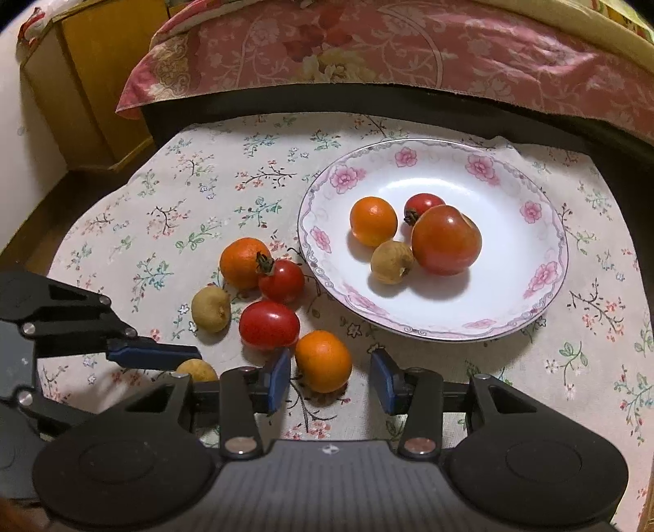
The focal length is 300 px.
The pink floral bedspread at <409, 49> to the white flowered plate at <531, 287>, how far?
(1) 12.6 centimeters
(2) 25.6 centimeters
(2) 25.6 centimeters
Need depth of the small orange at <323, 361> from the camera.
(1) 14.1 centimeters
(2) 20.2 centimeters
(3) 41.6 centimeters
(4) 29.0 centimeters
(1) 14.1 centimeters
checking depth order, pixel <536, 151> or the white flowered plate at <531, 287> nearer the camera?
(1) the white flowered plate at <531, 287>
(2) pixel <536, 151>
(1) the white flowered plate at <531, 287>
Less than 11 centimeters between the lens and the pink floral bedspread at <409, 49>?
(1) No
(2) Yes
(1) No
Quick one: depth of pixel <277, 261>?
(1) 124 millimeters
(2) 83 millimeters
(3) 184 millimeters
(3) 184 millimeters
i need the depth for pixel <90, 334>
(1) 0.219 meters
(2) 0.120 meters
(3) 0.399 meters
(2) 0.120 meters
